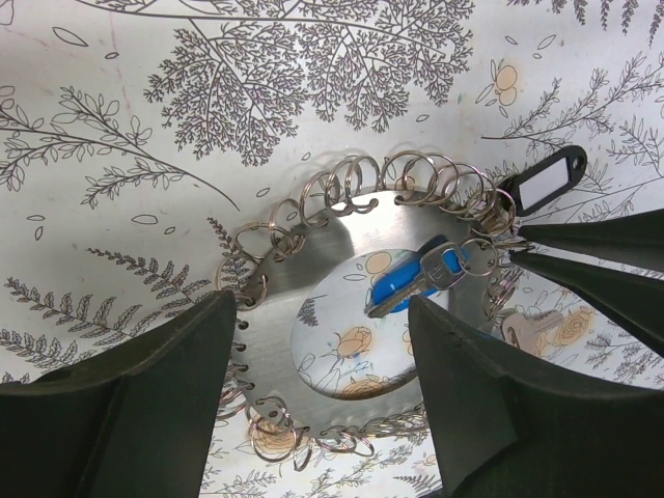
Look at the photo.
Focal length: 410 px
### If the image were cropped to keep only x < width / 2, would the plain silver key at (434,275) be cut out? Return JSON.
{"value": "yes"}

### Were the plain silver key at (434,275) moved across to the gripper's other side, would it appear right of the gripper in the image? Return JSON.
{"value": "no"}

